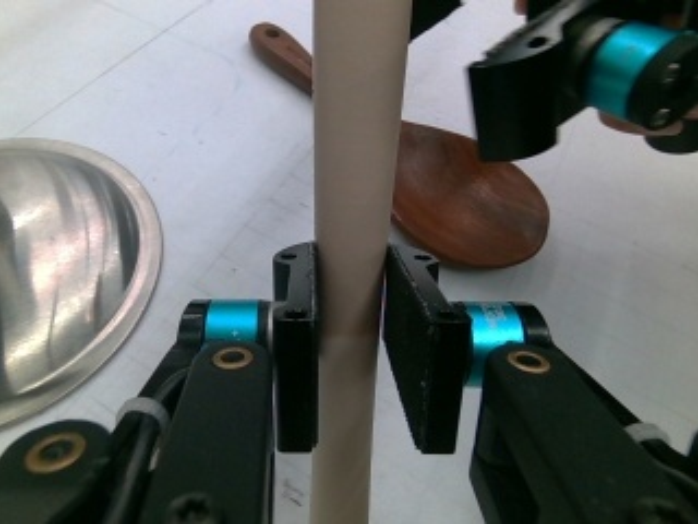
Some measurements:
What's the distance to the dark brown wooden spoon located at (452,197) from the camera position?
approximately 23.7 centimetres
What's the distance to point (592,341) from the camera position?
approximately 21.7 centimetres
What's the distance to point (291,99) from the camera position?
approximately 27.3 centimetres
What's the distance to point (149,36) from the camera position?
approximately 28.7 centimetres
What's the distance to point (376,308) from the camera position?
approximately 9.5 centimetres
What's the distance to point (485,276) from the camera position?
approximately 22.7 centimetres
